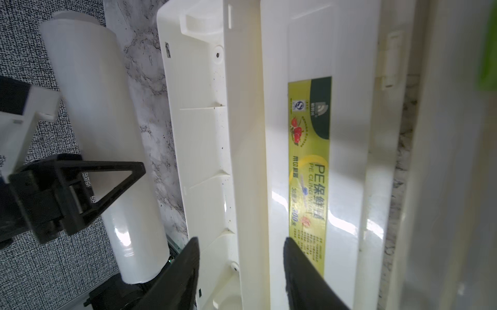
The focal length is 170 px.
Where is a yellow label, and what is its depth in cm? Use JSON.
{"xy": [309, 160], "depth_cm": 13.3}
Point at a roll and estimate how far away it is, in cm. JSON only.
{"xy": [107, 134], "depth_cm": 20.5}
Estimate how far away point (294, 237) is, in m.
0.155
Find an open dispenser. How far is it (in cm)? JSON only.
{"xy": [204, 134], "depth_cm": 21.8}
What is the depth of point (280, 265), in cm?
16.8
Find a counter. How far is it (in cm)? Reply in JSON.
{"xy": [150, 67], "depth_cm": 32.2}
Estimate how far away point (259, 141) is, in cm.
15.0
